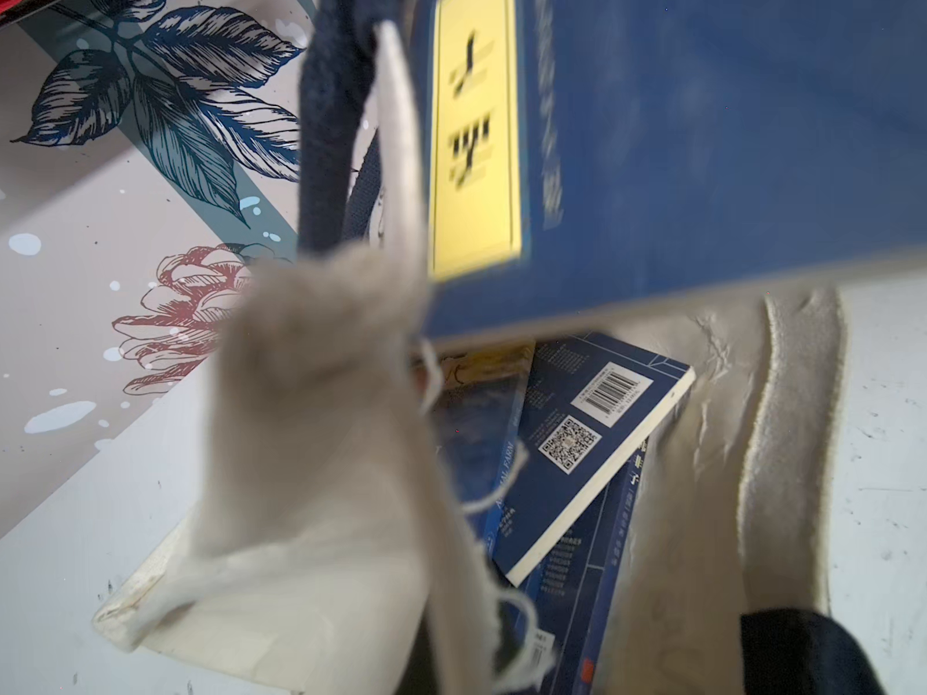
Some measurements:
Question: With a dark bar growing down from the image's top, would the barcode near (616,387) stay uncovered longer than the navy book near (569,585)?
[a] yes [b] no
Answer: [b]

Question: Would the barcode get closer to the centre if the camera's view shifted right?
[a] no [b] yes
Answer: [b]

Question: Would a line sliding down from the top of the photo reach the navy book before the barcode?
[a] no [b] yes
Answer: [a]

